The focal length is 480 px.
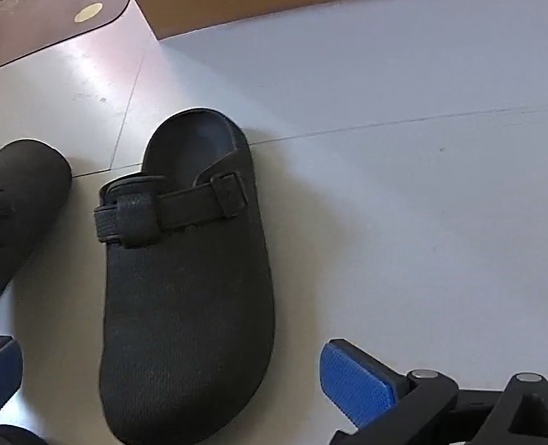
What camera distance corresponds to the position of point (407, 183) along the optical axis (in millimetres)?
373

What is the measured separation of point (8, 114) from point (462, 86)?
1.940 feet

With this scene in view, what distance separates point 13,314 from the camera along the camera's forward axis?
1.303 feet

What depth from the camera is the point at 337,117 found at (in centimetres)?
43.2

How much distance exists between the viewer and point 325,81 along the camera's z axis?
0.46 meters

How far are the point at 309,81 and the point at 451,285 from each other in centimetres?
25.1

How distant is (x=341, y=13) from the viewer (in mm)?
522

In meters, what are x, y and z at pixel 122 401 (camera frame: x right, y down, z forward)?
(-0.088, 0.108, 0.264)

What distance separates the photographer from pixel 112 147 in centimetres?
49.0

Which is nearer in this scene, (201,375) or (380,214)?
(201,375)

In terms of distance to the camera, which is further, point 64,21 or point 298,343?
point 64,21

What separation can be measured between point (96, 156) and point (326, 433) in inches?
14.53

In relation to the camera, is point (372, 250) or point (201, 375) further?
point (372, 250)

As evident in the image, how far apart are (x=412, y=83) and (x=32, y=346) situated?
1.390 ft

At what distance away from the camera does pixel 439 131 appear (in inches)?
15.50

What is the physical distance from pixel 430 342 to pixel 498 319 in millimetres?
51

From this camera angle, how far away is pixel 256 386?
284mm

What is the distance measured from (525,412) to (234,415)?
21.8 cm

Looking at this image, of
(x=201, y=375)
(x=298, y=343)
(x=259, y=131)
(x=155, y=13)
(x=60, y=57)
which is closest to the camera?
(x=201, y=375)

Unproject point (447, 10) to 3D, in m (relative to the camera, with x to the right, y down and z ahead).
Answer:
(0.206, -0.236, 0.484)

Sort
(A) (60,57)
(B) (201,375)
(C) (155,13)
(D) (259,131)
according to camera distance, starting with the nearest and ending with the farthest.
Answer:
(B) (201,375) < (D) (259,131) < (C) (155,13) < (A) (60,57)

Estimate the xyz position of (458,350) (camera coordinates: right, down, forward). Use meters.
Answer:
(0.124, 0.081, 0.292)

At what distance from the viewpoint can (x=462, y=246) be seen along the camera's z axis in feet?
1.09
